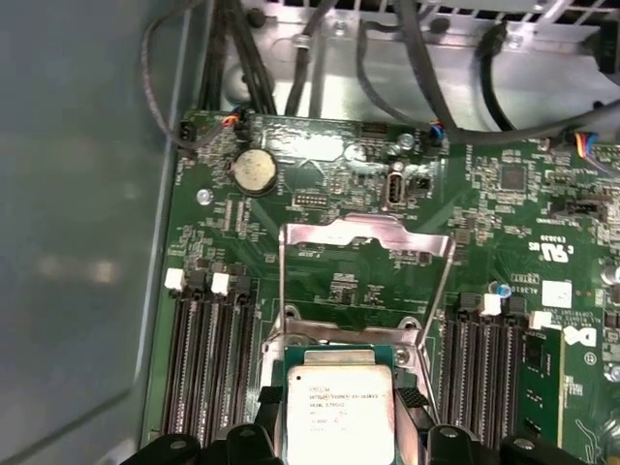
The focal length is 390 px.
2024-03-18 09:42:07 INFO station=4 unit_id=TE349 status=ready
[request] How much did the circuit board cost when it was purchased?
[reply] The purchase price of the circuit board cannot be determined from the photo.
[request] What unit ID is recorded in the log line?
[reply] TE349
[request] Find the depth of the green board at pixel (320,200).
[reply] about 18.3 centimeters
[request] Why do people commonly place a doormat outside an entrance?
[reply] People use a doormat so that dirt and moisture can be wiped from shoes before entering.
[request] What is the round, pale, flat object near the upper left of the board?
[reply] A coin cell battery.
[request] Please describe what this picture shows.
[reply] The picture shows a green circuit board inside a metal chassis, with black gripper fingers at the bottom holding a processor near an open socket bracket, memory slots on both sides and dark cables along the top.
